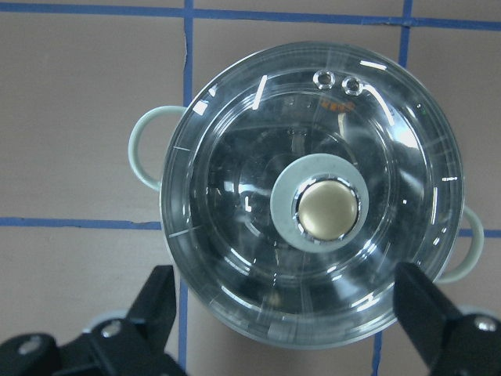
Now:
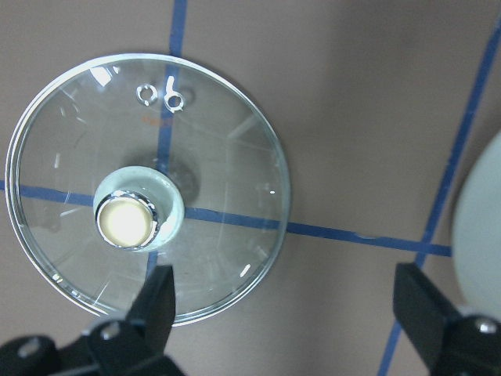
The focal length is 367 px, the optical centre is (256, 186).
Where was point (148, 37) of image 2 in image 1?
out of view
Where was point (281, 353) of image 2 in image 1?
hidden
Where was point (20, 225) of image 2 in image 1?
out of view
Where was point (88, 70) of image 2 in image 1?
out of view
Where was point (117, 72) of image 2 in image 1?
out of view
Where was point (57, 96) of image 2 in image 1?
out of view
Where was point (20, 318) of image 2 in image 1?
out of view
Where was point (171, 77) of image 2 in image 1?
out of view
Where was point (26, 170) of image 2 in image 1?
out of view
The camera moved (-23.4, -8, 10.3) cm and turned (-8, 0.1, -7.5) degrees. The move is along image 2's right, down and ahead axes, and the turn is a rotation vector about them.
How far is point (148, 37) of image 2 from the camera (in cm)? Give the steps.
Match in image 1: out of view, so can't triangulate
Estimated depth ≈ 27.9 cm
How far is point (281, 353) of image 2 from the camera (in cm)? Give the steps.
Match in image 1: hidden, so can't triangulate
Estimated depth ≈ 35.3 cm
